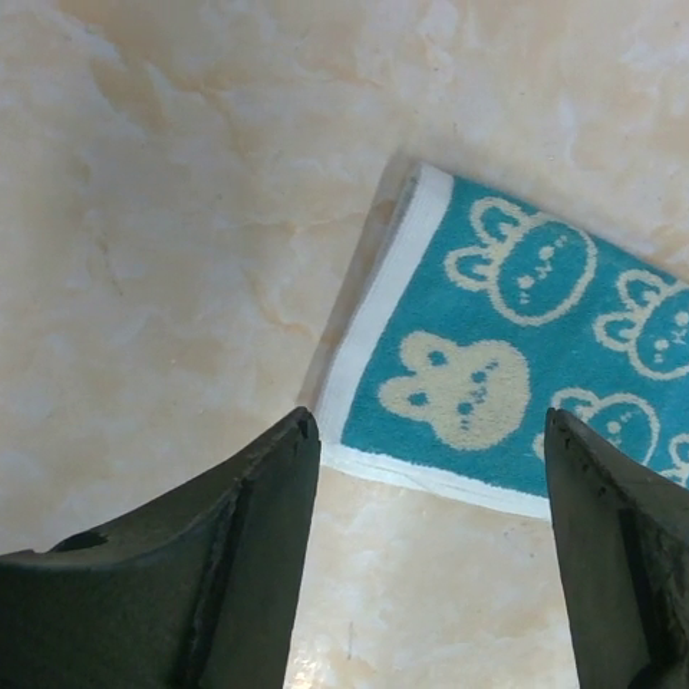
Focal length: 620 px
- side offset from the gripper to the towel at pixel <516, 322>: Right: 36 mm
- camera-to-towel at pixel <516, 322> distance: 263 mm
